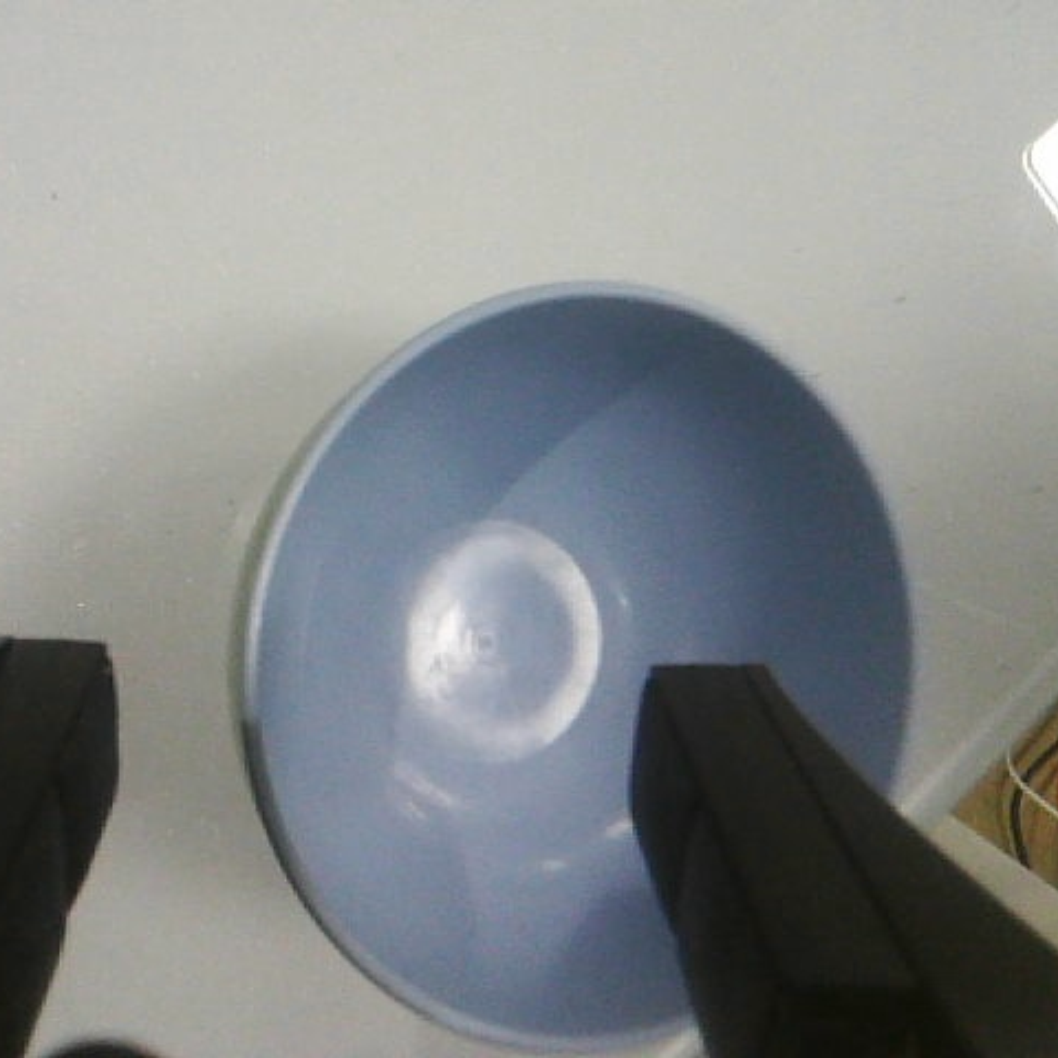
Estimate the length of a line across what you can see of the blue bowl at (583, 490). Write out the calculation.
Physical span ≈ 13.3 cm
Edge pixels: (333, 936), (792, 375)
Span in the image = √((792 - 333)² + (936 - 375)²) = 725 px
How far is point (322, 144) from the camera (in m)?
0.251
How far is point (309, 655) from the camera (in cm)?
20.8
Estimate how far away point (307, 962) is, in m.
0.241
